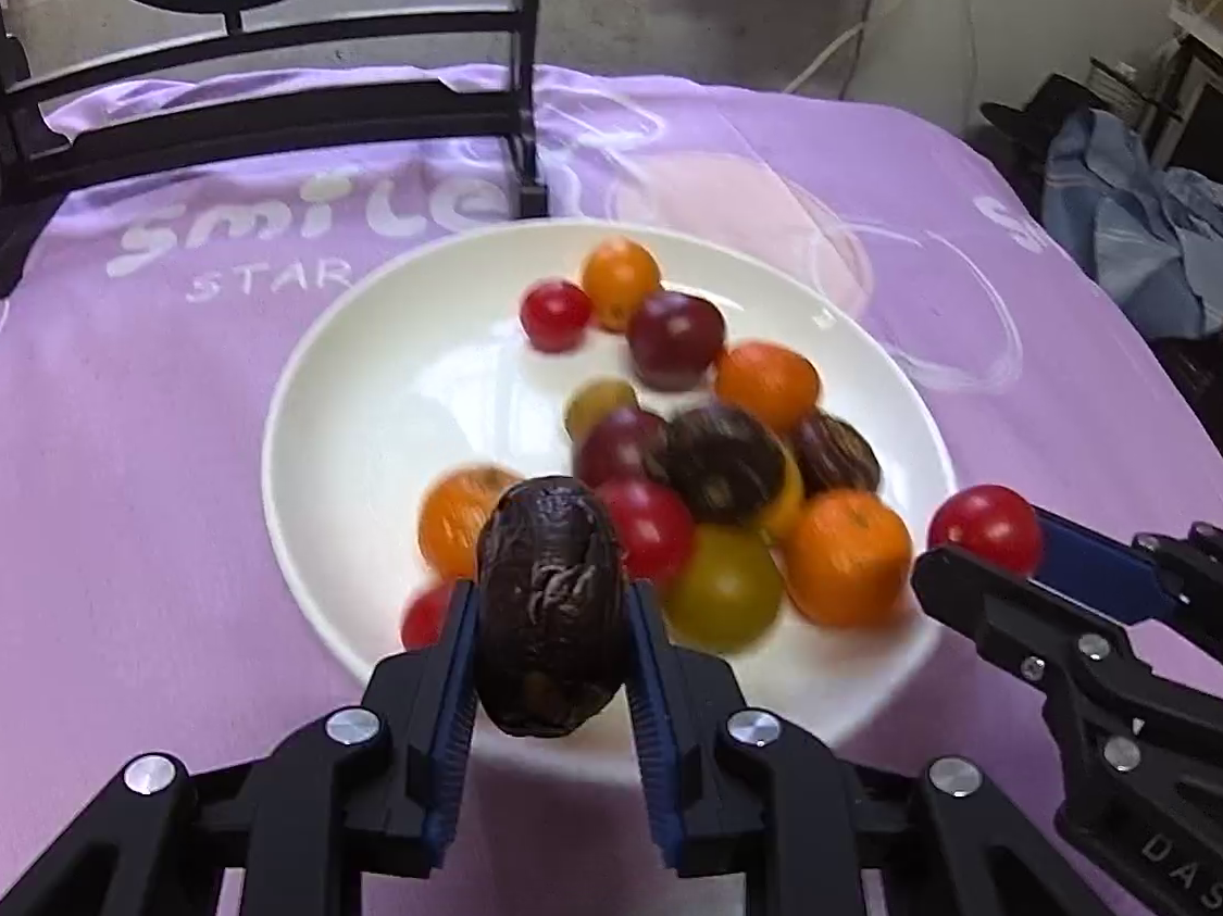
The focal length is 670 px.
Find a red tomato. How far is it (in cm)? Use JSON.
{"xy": [985, 518], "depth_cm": 12.8}
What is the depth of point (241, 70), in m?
0.84
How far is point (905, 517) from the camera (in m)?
0.23
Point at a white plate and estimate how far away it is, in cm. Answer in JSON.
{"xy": [417, 376], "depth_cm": 27.1}
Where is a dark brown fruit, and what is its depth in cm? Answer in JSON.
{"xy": [550, 645], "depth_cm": 9.4}
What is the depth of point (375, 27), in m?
0.32
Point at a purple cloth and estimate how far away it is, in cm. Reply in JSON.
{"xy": [13, 582], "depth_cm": 19.5}
